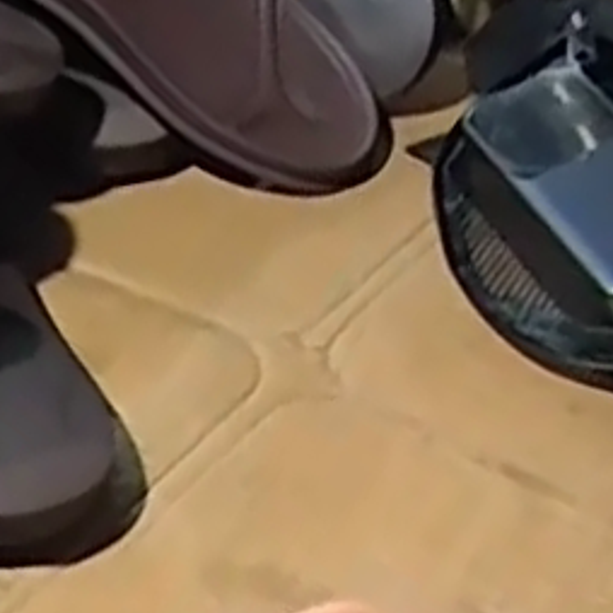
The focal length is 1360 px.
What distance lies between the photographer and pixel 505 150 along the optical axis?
552 millimetres

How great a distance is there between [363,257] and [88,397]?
14.6 cm

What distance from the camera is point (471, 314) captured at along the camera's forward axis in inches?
21.51

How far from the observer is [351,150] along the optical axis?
624mm

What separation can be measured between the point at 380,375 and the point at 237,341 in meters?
0.058

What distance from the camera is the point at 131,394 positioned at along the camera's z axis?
0.513 meters

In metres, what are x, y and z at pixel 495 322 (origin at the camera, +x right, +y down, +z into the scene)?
(0.075, 0.007, 0.543)

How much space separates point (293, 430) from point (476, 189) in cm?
15.2

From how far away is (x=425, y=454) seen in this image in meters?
0.492

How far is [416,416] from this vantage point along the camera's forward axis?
503mm

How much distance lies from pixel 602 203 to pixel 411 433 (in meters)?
0.112

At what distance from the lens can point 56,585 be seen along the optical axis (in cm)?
44.0

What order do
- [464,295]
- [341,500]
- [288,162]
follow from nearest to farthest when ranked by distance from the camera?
[341,500] < [464,295] < [288,162]

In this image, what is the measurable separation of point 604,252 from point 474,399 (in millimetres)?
71

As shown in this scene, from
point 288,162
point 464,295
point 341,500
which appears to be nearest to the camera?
point 341,500

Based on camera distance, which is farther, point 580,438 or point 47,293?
point 47,293

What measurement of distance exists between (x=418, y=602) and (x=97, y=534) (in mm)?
112

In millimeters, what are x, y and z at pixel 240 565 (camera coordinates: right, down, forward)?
(-22, 87, 449)

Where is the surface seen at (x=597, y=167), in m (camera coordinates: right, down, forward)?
(0.110, -0.052, 0.529)

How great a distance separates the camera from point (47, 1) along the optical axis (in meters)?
0.609

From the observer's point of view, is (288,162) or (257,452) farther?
(288,162)

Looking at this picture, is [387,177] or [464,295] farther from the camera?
[387,177]

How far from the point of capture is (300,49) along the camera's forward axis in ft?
2.144
